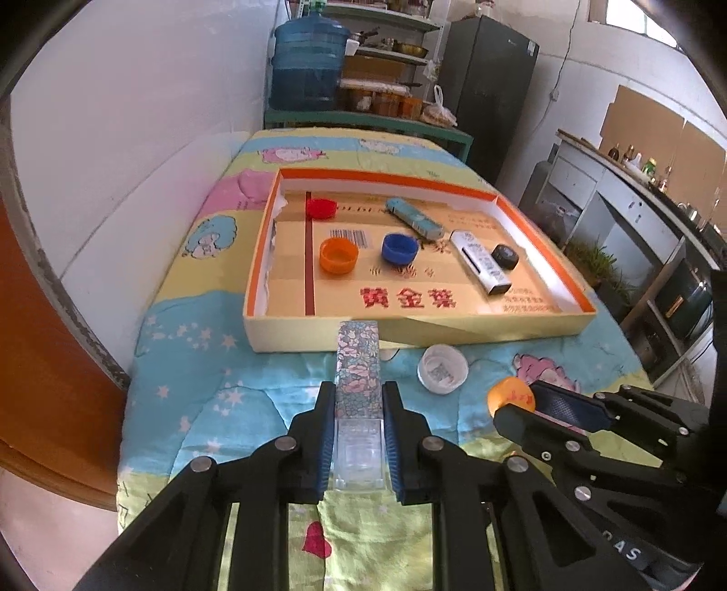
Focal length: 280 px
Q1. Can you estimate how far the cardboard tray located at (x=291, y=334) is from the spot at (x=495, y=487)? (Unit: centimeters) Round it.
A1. Somewhere around 12 centimeters.

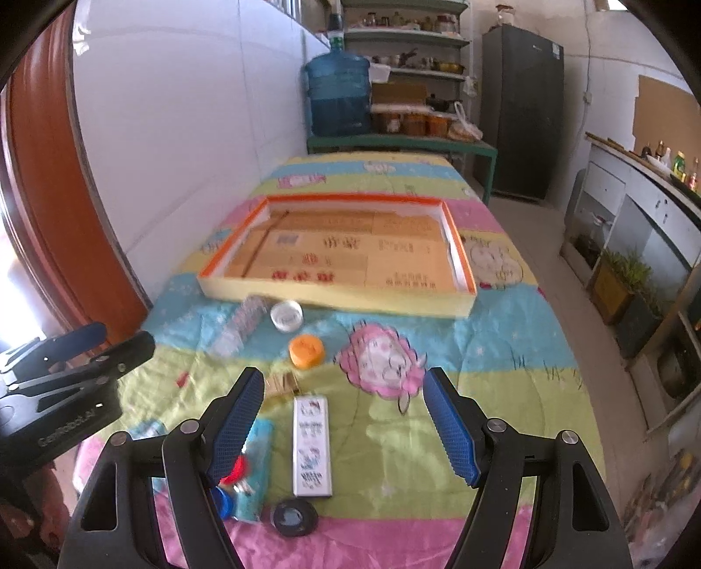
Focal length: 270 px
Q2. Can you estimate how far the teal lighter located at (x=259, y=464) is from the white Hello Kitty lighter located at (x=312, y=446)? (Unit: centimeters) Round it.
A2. Somewhere around 4 centimeters.

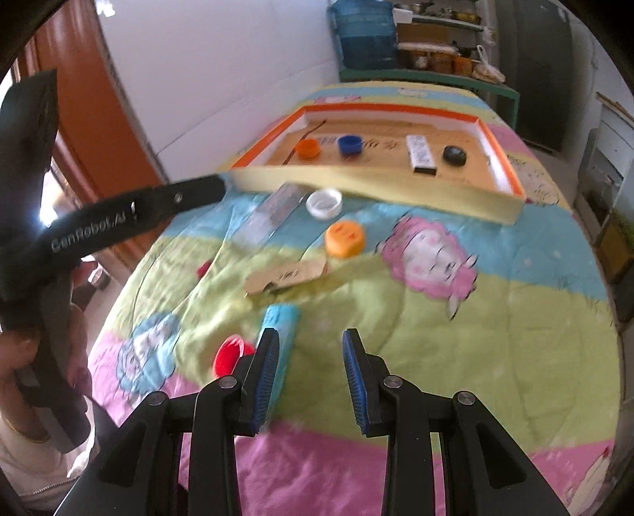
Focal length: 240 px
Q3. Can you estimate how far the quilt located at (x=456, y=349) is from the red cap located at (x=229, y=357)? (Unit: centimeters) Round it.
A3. Somewhere around 14 centimeters.

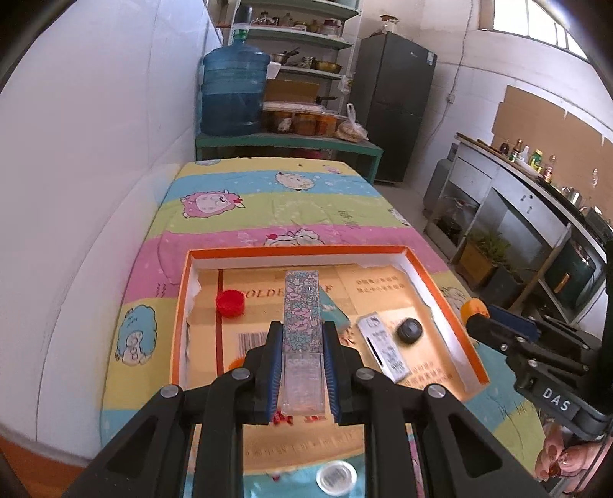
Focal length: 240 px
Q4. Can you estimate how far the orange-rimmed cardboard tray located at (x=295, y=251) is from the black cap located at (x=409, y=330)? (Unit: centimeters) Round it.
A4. Somewhere around 16 centimeters.

